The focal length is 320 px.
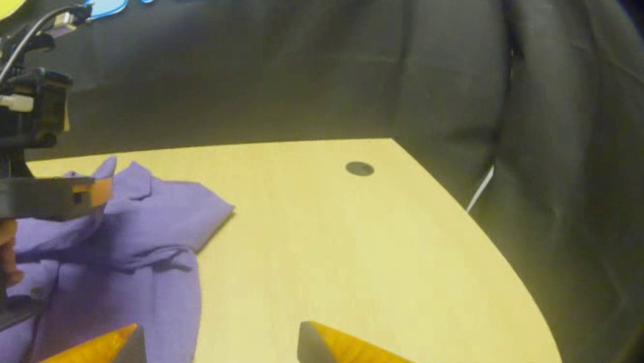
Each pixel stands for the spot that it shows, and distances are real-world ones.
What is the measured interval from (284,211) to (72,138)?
538mm

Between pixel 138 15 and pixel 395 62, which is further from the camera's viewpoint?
pixel 395 62

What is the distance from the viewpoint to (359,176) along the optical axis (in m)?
0.561

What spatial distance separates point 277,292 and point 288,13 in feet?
1.767

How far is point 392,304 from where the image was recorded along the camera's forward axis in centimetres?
31.5

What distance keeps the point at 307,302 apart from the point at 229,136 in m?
0.459

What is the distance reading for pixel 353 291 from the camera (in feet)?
1.075

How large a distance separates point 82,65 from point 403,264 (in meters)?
0.704

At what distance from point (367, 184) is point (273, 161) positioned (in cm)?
18.9

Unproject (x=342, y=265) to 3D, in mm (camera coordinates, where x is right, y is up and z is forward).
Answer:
(29, -112, 363)

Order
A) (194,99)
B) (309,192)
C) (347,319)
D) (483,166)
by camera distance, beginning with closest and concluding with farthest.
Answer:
(347,319) < (309,192) < (194,99) < (483,166)

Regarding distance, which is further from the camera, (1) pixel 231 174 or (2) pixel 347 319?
(1) pixel 231 174

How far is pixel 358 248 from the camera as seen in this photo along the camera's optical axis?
393 mm

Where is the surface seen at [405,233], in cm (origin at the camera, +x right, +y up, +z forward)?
(12.2, -8.0, 42.5)

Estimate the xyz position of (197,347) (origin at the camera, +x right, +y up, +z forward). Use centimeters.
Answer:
(-10.5, -18.0, 23.8)

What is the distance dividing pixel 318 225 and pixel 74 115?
580 millimetres

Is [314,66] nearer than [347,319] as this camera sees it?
No

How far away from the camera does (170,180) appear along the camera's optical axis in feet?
1.555

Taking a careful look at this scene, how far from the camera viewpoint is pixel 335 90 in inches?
25.13

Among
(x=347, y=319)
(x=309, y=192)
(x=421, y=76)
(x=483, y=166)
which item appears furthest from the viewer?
(x=483, y=166)

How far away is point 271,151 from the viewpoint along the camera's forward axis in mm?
633

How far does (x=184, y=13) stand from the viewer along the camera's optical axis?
1.517ft

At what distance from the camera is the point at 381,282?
0.343m
